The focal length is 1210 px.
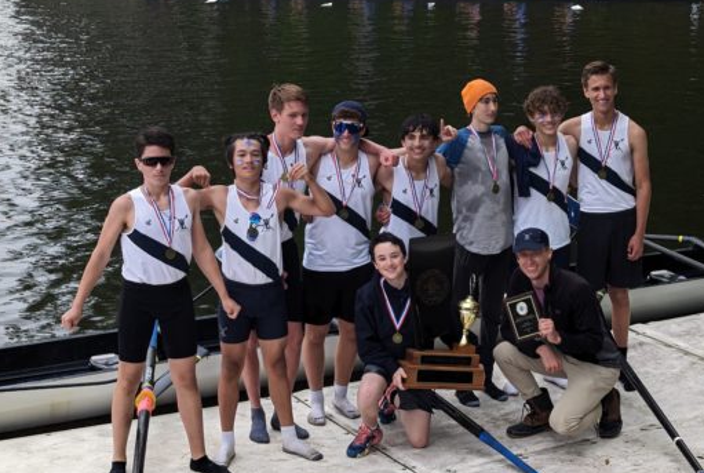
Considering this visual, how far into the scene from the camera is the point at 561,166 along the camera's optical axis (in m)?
8.23

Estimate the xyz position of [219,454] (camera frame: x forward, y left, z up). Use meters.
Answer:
(7.47, 0.81, -1.34)

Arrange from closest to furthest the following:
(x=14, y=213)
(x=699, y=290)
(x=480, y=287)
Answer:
(x=480, y=287)
(x=699, y=290)
(x=14, y=213)

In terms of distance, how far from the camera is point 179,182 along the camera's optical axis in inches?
295

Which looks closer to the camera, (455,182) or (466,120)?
(455,182)

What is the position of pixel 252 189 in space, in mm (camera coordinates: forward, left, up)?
(7412, 605, 286)

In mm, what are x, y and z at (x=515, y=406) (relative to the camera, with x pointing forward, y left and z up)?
(8419, -1138, -1176)

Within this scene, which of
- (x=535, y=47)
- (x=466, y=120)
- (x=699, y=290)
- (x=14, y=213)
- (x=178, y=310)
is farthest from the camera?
(x=535, y=47)

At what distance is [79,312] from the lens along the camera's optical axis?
6886 mm

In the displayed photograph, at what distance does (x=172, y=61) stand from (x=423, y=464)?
26169 mm

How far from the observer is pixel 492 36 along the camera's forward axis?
3712 cm

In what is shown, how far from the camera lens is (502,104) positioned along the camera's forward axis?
2686cm

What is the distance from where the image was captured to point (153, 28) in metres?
38.4

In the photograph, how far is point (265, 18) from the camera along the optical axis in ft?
138

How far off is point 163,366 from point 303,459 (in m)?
2.01

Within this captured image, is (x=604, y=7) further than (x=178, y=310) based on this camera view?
Yes

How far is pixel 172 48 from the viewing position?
113 ft

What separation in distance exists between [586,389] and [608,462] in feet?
1.58

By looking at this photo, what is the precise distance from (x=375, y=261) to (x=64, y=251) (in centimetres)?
990

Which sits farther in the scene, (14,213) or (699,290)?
(14,213)

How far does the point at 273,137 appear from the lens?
7892 mm

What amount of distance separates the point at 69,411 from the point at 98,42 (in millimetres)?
28023

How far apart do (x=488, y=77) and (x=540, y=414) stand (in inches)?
914
